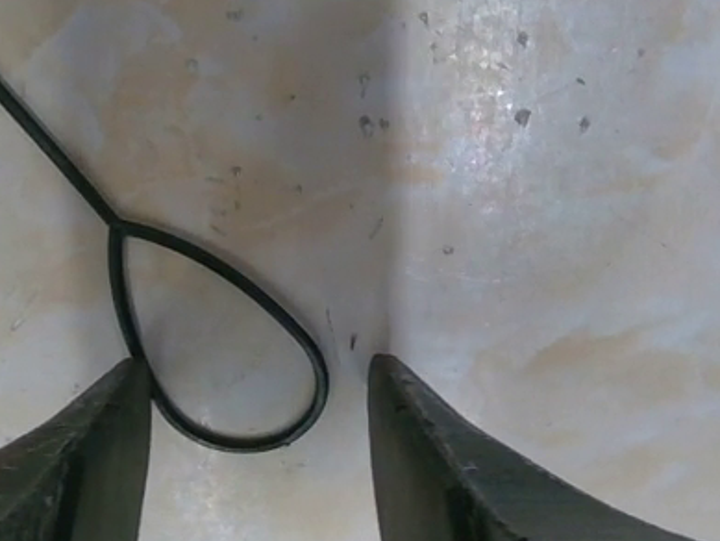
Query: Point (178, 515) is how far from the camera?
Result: Roughly 166 mm
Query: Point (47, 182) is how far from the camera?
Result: Roughly 129 mm
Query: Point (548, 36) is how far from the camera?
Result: Roughly 125 mm
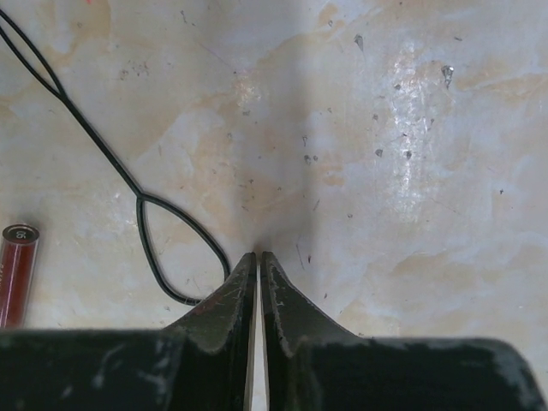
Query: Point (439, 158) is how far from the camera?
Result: Roughly 129 mm
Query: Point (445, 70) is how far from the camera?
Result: Roughly 118 mm
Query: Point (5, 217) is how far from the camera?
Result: Roughly 156 mm
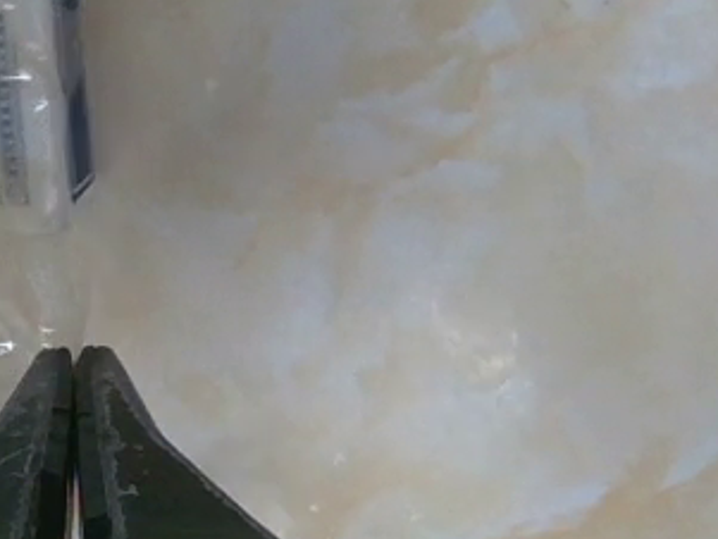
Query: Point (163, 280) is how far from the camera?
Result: Roughly 173 mm
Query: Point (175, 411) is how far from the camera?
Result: Roughly 184 mm
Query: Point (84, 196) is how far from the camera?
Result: Roughly 168 mm
